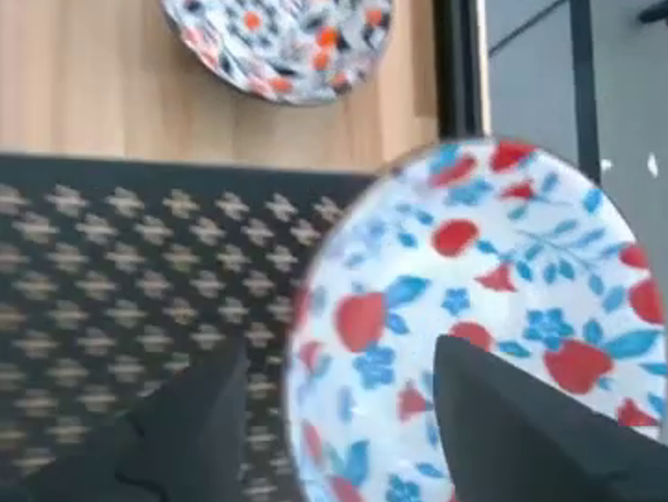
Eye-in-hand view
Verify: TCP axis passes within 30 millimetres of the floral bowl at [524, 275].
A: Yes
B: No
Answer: B
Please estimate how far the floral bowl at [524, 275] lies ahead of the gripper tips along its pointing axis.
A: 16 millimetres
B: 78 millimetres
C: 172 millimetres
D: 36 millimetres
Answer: B
